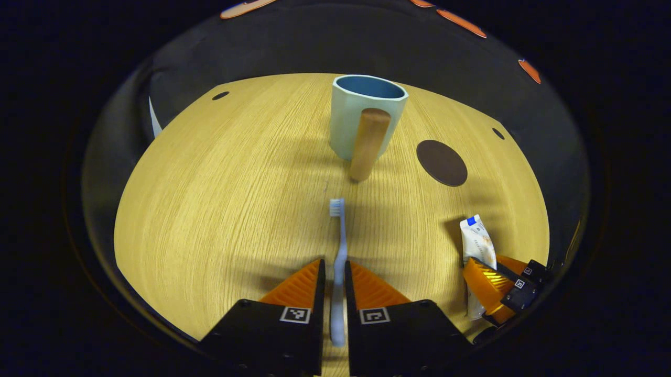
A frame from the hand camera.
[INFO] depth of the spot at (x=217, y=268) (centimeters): 14
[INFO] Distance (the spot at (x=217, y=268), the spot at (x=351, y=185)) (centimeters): 20
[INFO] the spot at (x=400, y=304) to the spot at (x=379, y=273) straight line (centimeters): 9
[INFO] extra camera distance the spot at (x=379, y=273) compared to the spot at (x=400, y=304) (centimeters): 9
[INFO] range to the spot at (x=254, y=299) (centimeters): 13
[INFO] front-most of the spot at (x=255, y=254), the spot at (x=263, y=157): spot at (x=255, y=254)
